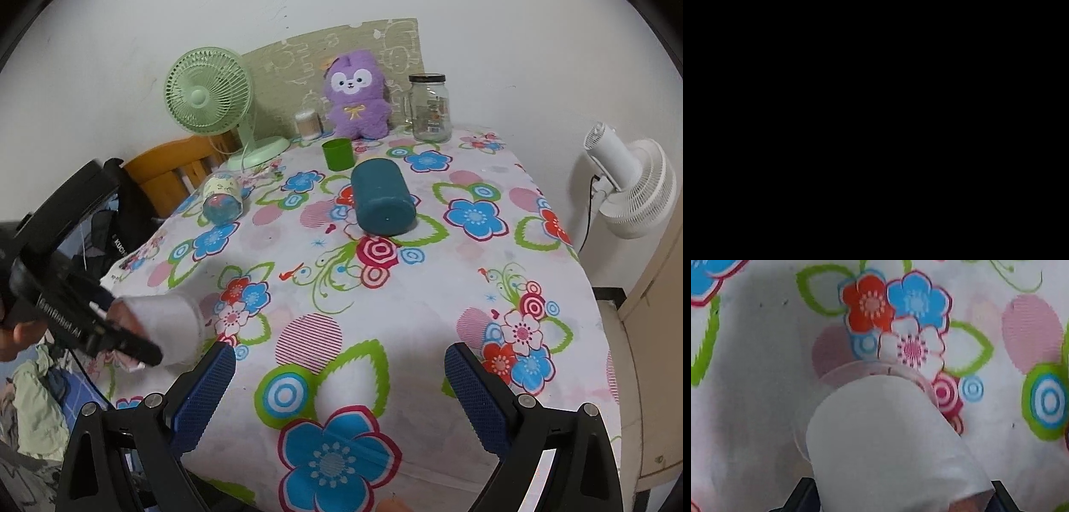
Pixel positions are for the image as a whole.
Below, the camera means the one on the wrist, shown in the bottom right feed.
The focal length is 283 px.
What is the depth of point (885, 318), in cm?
16.6
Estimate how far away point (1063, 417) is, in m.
0.18
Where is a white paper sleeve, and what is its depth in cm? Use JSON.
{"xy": [891, 460], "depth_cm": 9.2}
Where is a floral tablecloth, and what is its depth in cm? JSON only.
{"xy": [758, 373], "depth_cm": 15.7}
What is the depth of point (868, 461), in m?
0.09
